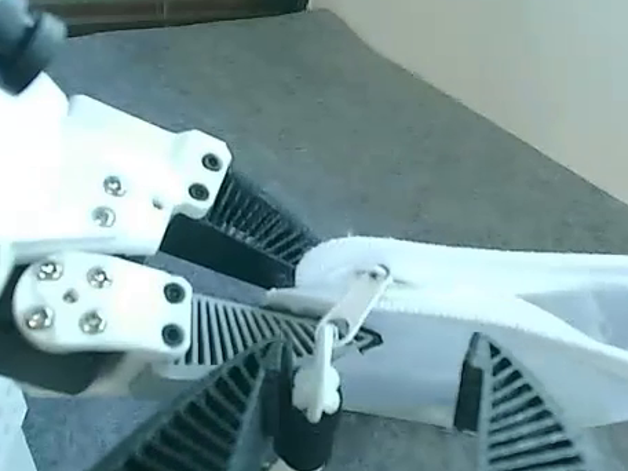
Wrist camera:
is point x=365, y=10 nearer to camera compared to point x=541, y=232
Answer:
No.
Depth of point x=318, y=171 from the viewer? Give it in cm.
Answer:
Its depth is about 50.8 cm.
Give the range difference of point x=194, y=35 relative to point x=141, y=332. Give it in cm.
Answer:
My estimate is 54.6 cm.
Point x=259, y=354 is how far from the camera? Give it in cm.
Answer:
It's 11.9 cm away.
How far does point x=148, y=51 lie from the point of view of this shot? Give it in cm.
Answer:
Point x=148, y=51 sits about 63.9 cm away.
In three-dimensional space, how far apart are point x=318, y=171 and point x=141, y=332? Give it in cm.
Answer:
About 37.7 cm, straight-line.
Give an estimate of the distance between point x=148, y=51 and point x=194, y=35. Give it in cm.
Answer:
About 6.9 cm apart.
